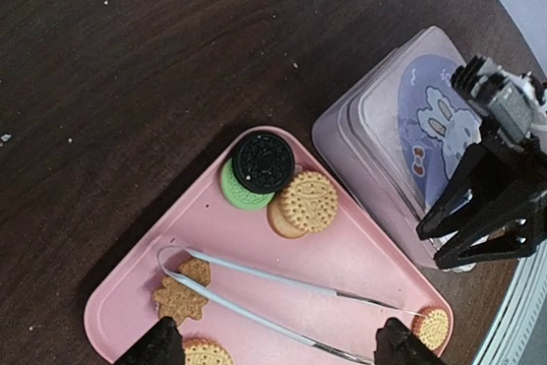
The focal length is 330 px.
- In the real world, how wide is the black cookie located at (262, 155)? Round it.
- 5 centimetres.
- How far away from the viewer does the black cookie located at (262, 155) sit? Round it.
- 24 centimetres.
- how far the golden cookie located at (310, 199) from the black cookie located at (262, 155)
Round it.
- 5 centimetres.
